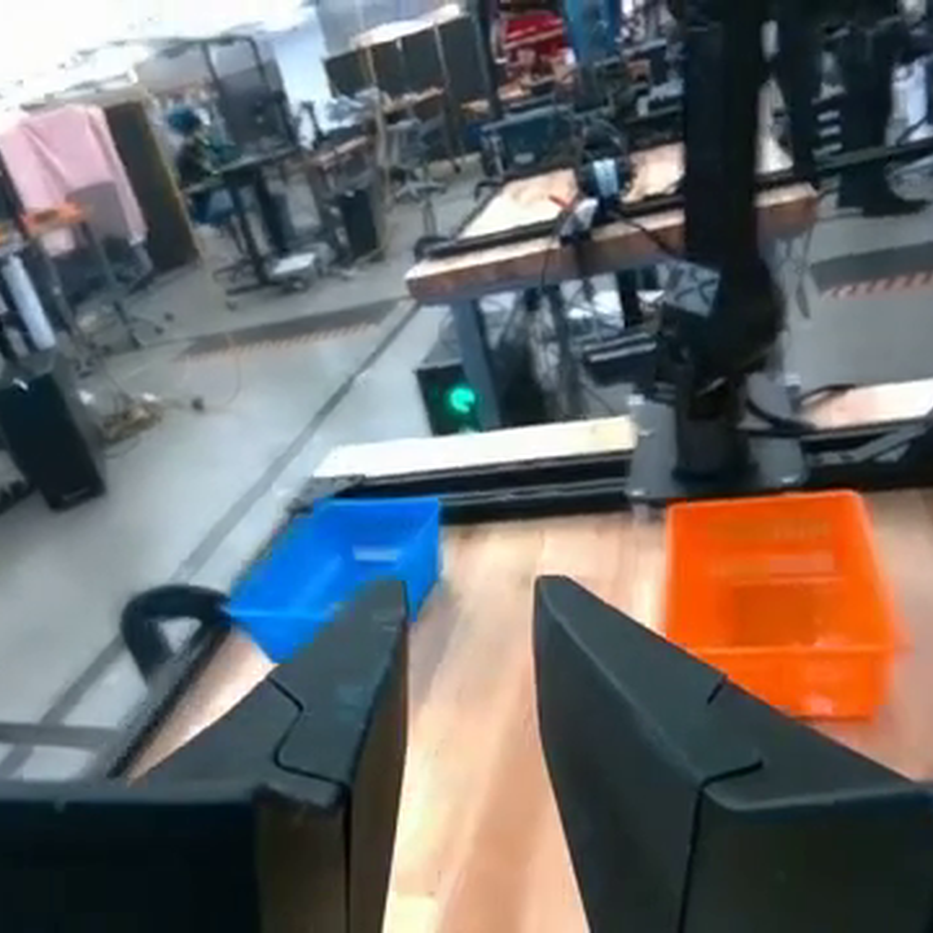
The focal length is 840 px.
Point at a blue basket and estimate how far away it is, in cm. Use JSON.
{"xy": [358, 542], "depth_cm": 69.9}
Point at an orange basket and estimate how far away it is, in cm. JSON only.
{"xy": [778, 599], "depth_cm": 52.7}
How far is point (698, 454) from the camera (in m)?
0.640
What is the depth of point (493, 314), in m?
1.972
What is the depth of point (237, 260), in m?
5.885
